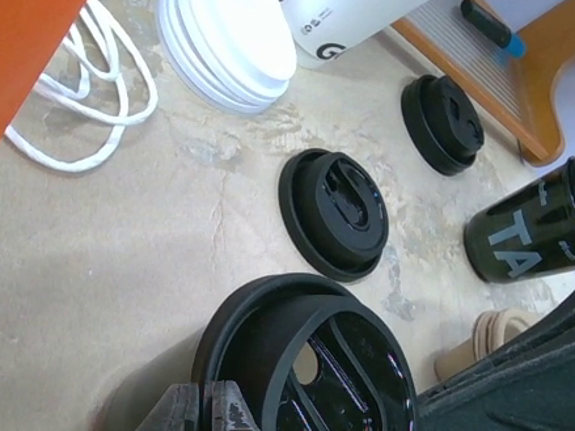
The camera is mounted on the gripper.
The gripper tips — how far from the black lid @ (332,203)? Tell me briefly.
The black lid @ (332,203) is 21.8 centimetres away.
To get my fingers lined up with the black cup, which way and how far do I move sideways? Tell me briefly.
23.8 centimetres to the right, more or less.
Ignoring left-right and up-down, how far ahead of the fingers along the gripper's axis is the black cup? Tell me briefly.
23.6 centimetres in the pointing direction.
